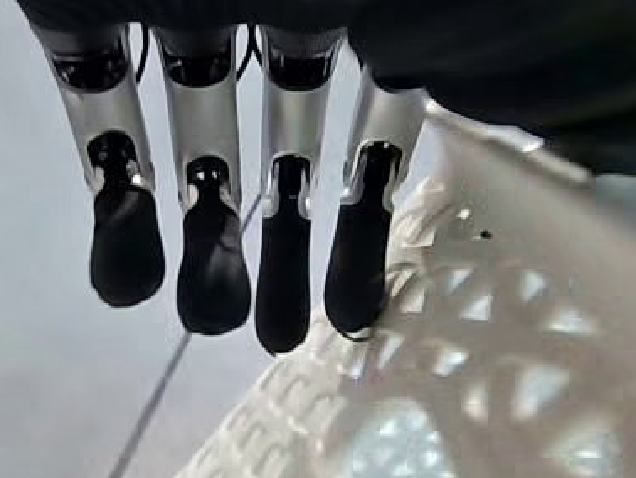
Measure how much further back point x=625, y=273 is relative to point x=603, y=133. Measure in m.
around 0.020 m
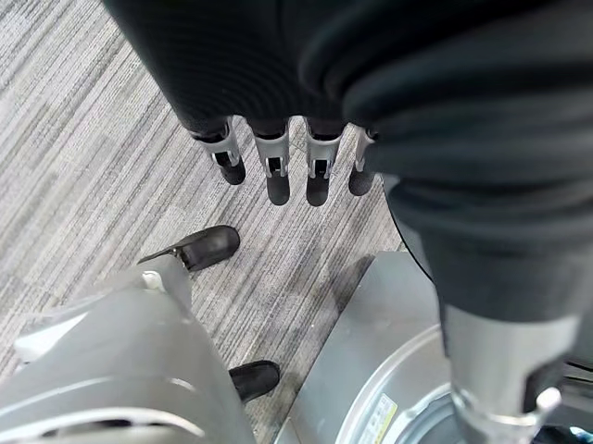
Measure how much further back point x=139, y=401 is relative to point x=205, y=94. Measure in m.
around 0.028 m
